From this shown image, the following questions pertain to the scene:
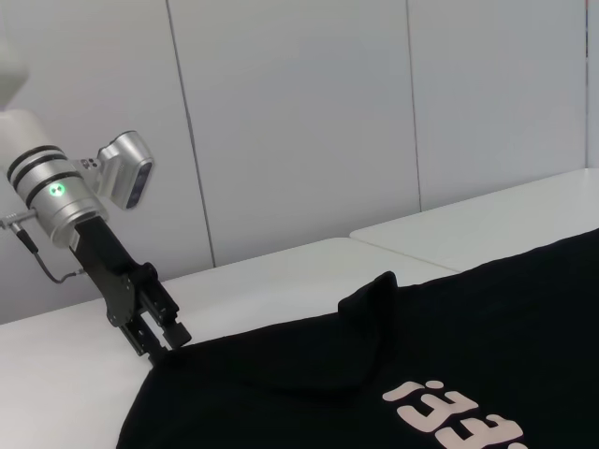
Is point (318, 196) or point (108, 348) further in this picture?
point (318, 196)

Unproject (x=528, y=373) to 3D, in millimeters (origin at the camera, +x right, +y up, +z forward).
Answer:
(173, -115, 445)

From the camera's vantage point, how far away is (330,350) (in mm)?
518

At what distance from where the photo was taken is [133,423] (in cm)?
43.7

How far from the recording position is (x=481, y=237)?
2.687 ft

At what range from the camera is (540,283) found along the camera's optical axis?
61.5cm

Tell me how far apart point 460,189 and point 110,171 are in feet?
2.24

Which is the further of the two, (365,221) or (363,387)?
(365,221)

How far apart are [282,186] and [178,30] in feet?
0.92

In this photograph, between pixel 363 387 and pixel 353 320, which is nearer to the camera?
pixel 363 387

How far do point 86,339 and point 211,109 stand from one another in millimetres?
386

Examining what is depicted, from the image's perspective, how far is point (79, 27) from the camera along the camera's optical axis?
76.4cm

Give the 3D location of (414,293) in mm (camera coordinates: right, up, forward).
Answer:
(121, -75, 632)

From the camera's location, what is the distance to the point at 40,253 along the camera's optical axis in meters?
0.80

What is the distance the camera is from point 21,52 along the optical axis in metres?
0.74

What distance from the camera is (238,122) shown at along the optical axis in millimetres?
871

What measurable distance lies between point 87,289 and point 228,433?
1.620 ft

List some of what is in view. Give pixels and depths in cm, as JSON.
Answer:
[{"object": "pale panelled wall", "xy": [309, 122], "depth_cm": 91.7}]
